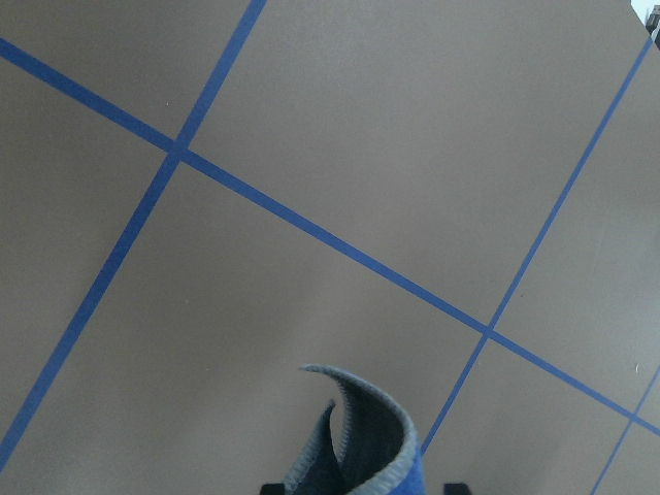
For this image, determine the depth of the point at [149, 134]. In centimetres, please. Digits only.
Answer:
33.9
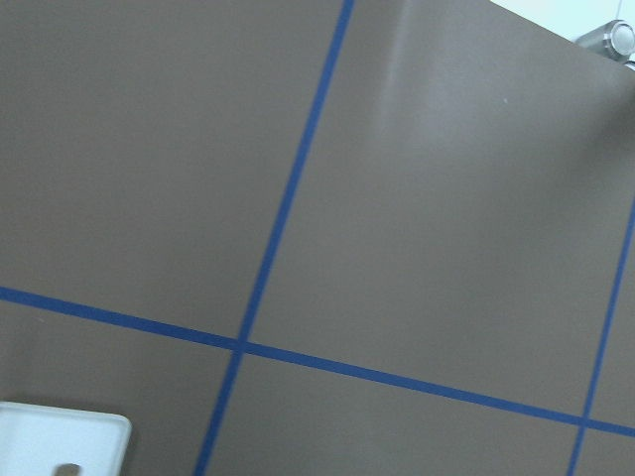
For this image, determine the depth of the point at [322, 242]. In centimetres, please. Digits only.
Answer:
42.4
